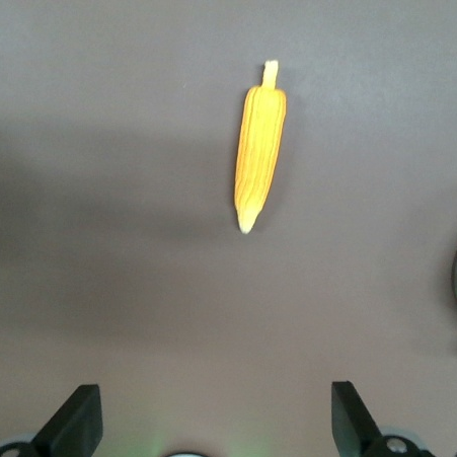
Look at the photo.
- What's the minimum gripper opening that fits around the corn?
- 0.048 m
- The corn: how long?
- 0.211 m
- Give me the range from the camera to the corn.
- 0.452 m
